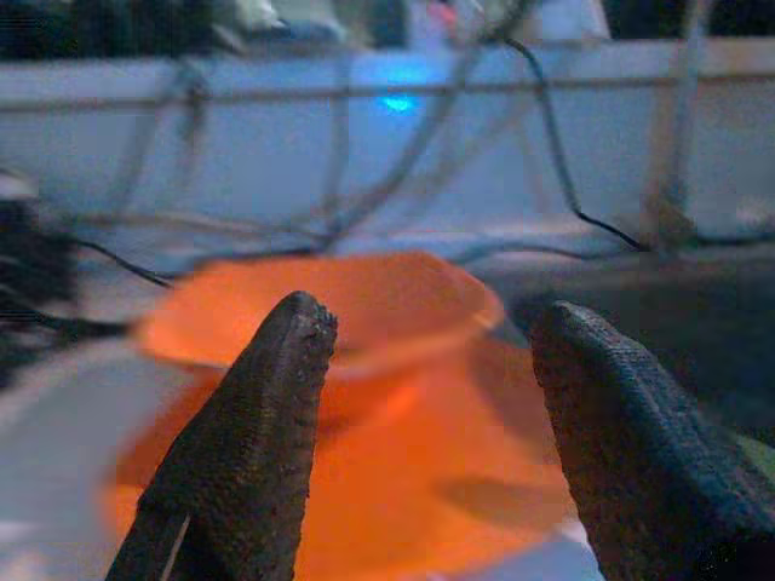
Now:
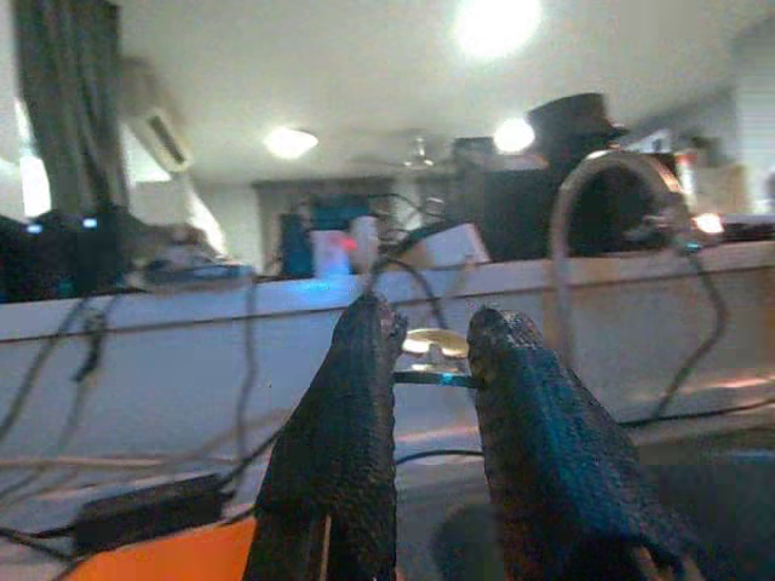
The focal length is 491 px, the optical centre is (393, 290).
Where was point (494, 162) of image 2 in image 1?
out of view
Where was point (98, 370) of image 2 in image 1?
[200, 137]
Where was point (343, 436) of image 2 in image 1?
on the gripper
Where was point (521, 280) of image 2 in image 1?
[642, 67]
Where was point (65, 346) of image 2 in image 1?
[171, 111]
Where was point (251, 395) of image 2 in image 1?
[342, 173]
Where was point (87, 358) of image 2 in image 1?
[190, 123]
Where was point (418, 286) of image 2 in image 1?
[524, 66]
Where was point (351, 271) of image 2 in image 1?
[451, 46]
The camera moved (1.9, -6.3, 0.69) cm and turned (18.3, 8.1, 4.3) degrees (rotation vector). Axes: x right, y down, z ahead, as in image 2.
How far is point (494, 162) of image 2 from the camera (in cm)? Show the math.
Same point in image 1: out of view, so can't triangulate
Depth by eye ≈ 77.5 cm
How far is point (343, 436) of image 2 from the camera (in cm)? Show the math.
Same point in image 1: it moves with the camera, so can't triangulate
Depth by eye ≈ 6.5 cm
